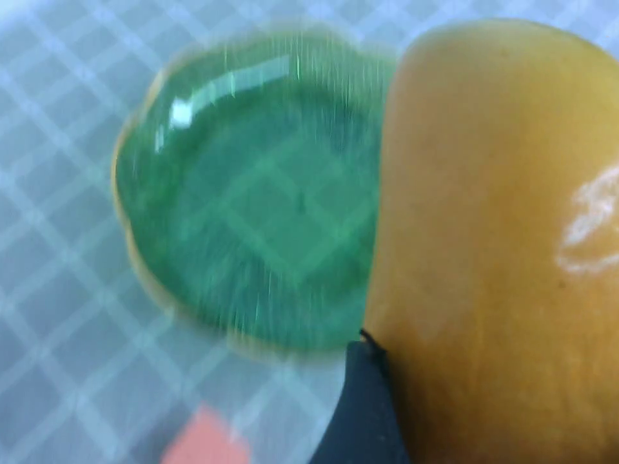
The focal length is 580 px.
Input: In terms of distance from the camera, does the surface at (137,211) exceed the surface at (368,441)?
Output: Yes.
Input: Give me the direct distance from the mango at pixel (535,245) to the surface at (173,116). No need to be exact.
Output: 38 centimetres.
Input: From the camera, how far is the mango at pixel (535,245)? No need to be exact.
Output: 9 centimetres.
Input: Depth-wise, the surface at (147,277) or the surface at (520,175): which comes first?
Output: The surface at (520,175).
